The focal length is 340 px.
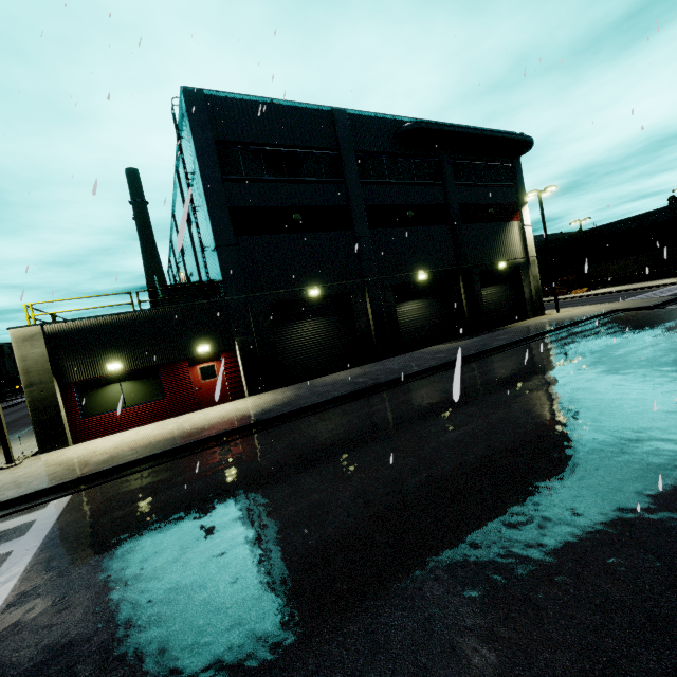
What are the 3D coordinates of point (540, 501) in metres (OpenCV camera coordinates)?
(2.91, 2.36, 4.89)

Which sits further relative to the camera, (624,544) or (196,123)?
(196,123)

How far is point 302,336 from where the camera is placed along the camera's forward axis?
18.6m

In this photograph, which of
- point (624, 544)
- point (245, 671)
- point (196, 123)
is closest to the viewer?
point (245, 671)

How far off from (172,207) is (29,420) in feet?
67.6

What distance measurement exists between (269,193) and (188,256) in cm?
1284

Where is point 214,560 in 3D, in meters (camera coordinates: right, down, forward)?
(-1.84, 3.28, 5.01)

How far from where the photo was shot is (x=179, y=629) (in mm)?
3877

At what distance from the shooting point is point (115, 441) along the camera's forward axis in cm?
1265

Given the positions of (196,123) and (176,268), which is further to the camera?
(176,268)

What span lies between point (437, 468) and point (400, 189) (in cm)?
1961

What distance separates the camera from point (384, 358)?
20.4 meters

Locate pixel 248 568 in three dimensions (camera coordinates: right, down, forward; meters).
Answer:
(-1.25, 3.18, 4.68)

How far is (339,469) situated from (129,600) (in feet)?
13.0

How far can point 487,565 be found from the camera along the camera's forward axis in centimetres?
394

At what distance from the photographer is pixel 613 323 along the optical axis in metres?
19.1

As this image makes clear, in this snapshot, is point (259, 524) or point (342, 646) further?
point (259, 524)

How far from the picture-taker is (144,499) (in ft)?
25.0

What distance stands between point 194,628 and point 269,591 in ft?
2.86

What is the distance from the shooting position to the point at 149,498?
7617 mm

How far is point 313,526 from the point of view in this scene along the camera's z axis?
5367 millimetres

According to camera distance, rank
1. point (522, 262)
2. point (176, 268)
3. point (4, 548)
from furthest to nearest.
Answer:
point (176, 268), point (522, 262), point (4, 548)

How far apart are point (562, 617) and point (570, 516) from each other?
164cm
